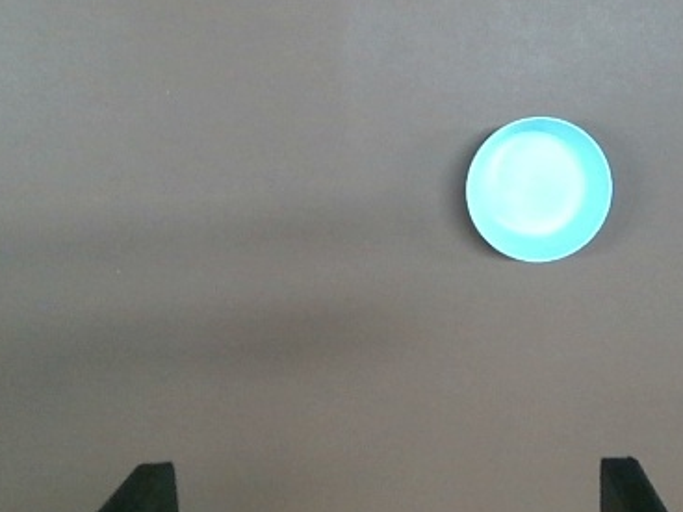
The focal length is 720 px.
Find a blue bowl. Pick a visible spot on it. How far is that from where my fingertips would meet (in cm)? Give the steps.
Where the fingertips would meet: pixel (389, 472), depth ≈ 16.4 cm
Blue bowl: pixel (539, 190), depth ≈ 62.8 cm
Forward = object depth − fingertip depth = 62.8 − 16.4 = 46.4 cm
Right of the fingertips ≈ 10.0 cm
Down from the fingertips ≈ -7.8 cm
Straight-line distance = √(forward² + right² + down²) = √(46.4² + 10.0² + (-7.8)²) = 48.1 cm
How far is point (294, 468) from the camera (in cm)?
66.7
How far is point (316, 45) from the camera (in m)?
0.62
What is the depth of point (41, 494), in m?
0.67
